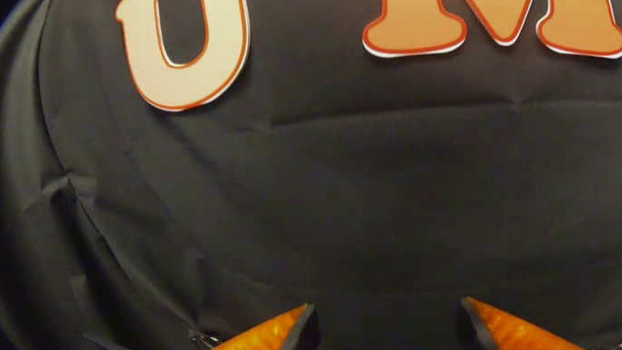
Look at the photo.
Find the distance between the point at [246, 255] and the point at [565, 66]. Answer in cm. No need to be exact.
About 69cm, straight-line.
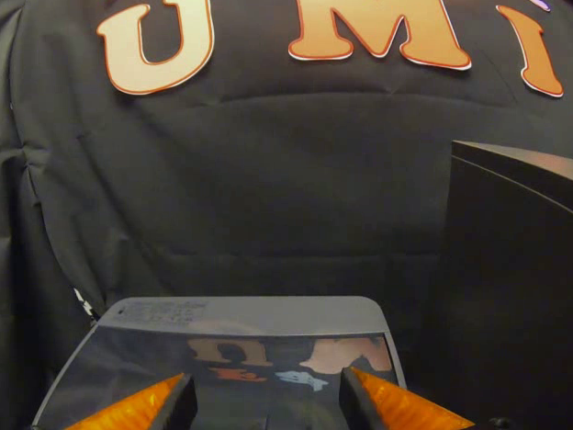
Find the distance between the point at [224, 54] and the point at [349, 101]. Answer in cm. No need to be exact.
About 28cm, straight-line.
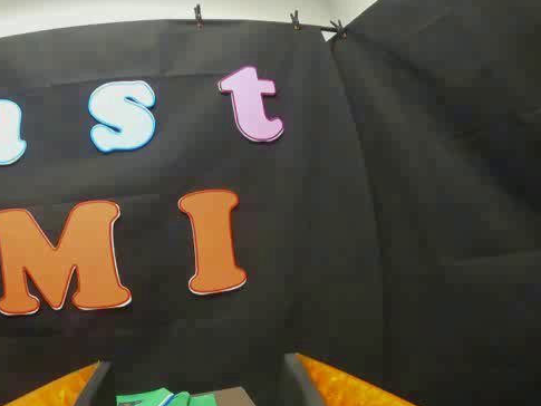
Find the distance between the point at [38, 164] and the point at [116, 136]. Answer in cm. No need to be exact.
About 27cm, straight-line.
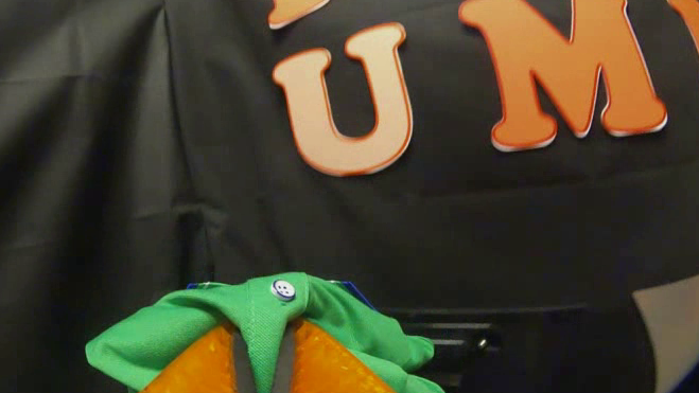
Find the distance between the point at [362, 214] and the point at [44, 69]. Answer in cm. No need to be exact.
About 86cm, straight-line.
